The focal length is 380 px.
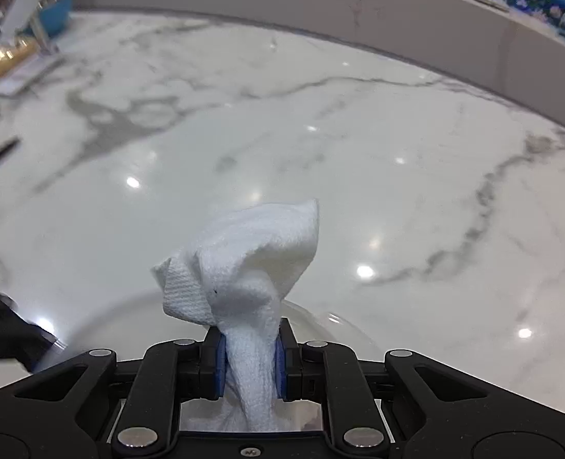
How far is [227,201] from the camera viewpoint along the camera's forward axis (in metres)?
0.290

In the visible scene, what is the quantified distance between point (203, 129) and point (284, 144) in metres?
0.076

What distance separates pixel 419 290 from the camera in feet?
0.830

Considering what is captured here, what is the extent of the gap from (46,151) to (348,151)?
28.8 cm

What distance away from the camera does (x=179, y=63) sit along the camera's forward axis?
0.420 metres

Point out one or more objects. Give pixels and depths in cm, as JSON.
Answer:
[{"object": "cloth", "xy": [248, 290], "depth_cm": 11.5}]

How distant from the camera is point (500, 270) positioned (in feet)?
0.874

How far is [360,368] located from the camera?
0.281ft

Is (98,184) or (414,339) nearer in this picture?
(414,339)

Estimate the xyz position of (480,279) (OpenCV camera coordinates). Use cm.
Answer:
(15.0, 3.7, 26.1)

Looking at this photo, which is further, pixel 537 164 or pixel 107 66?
pixel 107 66

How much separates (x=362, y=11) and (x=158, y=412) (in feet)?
4.695

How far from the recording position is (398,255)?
0.270m

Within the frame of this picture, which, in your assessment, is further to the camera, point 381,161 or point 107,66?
point 107,66

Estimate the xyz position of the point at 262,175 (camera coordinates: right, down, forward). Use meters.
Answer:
(-0.016, -0.043, 0.309)

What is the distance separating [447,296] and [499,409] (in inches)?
8.08

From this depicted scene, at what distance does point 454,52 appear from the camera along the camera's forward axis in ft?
3.825

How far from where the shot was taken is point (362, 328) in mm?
234
